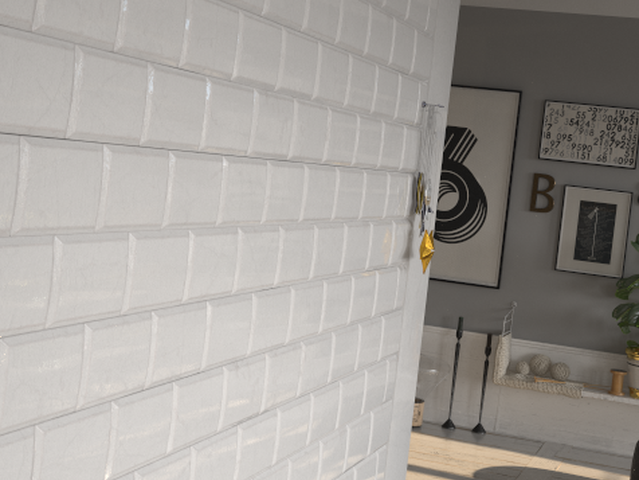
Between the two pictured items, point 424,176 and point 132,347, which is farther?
point 424,176

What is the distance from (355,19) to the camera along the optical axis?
97.0 inches

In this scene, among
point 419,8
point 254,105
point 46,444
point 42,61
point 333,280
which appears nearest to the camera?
point 42,61

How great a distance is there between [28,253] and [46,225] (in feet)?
0.15

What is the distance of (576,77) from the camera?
23.5 feet

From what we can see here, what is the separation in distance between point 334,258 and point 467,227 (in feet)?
16.2

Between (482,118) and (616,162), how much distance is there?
0.87 metres

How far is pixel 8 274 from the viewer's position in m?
1.42

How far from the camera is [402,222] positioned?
3025 millimetres

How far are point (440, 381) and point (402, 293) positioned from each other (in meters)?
4.21

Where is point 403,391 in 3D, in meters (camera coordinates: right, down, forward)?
(0.23, 0.41, 3.25)

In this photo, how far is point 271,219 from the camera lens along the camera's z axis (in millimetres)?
2176

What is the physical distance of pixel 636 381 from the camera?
6.81 meters

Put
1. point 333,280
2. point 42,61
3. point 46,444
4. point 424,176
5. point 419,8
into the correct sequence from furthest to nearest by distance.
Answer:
point 424,176, point 419,8, point 333,280, point 46,444, point 42,61

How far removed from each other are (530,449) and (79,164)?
19.1 ft

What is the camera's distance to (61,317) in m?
1.54

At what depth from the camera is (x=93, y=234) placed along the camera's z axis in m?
1.60

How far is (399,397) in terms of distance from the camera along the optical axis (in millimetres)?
3215

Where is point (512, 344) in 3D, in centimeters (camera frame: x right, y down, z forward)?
(120, 65, 734)

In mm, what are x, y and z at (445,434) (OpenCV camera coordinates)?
(758, 1171, 7162)

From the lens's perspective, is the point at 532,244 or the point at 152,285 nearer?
the point at 152,285

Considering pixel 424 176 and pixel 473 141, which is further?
pixel 473 141

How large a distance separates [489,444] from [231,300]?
5216mm
